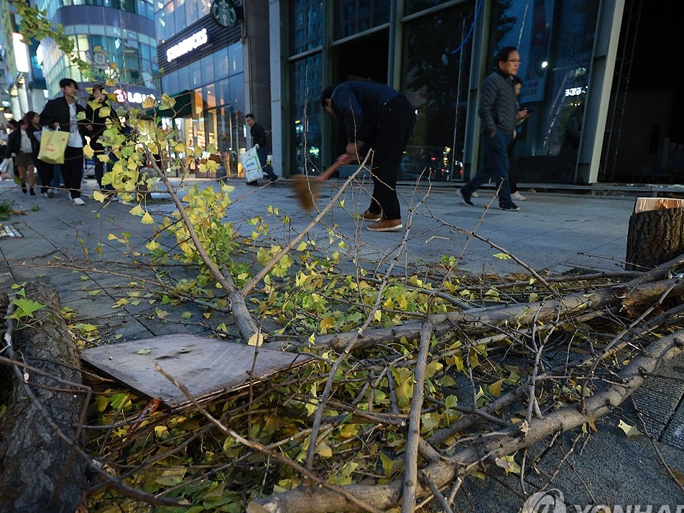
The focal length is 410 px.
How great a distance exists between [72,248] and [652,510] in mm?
4608

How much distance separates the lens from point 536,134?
7853mm

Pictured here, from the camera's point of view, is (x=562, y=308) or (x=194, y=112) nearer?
(x=562, y=308)

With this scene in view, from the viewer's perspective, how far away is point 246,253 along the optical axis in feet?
13.1

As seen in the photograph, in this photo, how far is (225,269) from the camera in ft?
9.25

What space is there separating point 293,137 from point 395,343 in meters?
12.6

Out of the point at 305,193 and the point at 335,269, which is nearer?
the point at 335,269

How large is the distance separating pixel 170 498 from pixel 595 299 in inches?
78.3

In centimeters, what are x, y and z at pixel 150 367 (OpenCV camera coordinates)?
(-69, 41, 150)

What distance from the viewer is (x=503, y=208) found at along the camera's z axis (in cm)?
598

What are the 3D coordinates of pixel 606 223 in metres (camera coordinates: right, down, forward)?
(3.09, -0.38, 4.64)

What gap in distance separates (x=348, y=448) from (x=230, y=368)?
1.63 ft

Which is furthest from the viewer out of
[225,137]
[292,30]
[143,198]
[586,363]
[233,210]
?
[225,137]

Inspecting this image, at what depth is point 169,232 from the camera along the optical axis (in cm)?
334

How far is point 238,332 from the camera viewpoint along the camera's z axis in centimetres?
216

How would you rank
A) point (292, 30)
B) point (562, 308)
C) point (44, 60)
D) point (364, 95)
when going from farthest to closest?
point (44, 60) → point (292, 30) → point (364, 95) → point (562, 308)

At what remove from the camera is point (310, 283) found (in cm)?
257

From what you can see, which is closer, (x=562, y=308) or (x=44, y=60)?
(x=562, y=308)

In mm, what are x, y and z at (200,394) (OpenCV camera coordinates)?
(-430, 421, 1250)

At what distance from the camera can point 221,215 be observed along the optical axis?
316 centimetres

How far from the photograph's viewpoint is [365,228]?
461cm

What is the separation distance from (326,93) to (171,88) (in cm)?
2022

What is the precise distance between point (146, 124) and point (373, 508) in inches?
107
